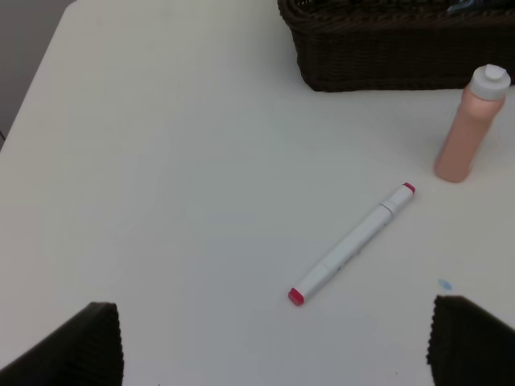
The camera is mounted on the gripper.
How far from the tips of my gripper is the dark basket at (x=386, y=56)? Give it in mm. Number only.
387
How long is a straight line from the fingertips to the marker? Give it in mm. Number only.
268
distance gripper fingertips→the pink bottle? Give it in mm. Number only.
308
